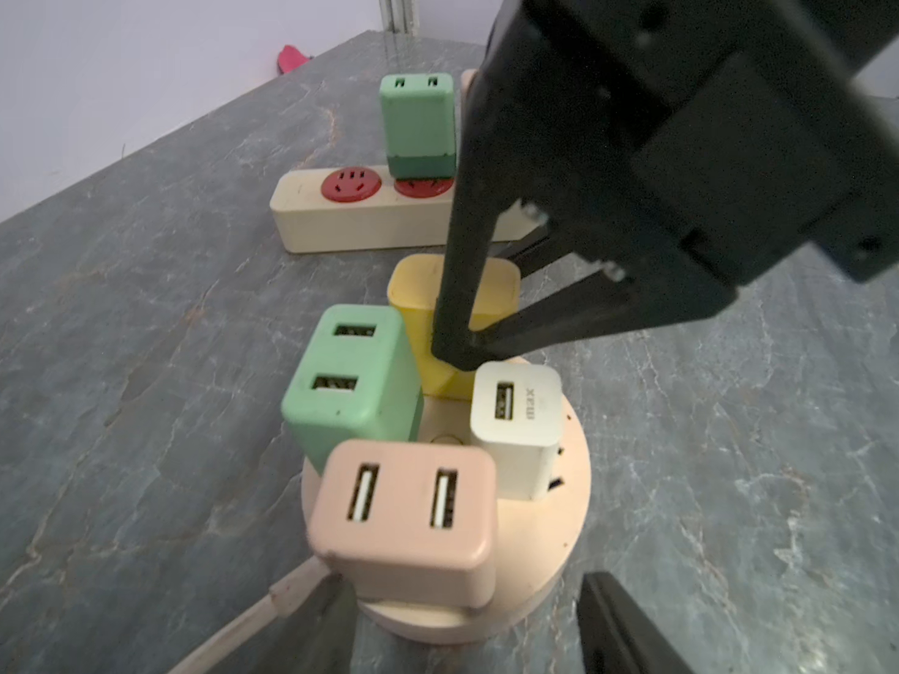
Q: If the image were rotated 90 degrees counterclockwise, would the small white plug at pixel (517, 411) be below or above the green plug at pixel (354, 391)?
A: above
Q: Which of the small white plug at pixel (517, 411) or the yellow plug at pixel (415, 281) leaves more empty space between itself and the top of the image?
A: the small white plug
Q: If the photo were rotated 90 degrees clockwise, would the small white plug at pixel (517, 411) appear below or above the green plug at pixel (354, 391)?
A: below
Q: If you cropped rows off the bottom of the photo one at a time, which of the green plug at pixel (354, 391) or the yellow plug at pixel (415, 281) would disappear first?
A: the green plug
